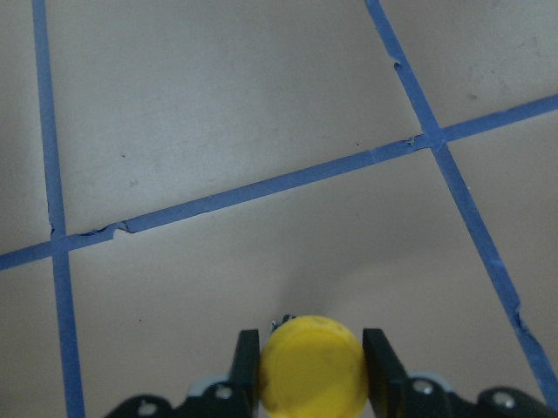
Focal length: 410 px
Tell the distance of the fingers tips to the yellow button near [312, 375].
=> approximately 2.2 cm
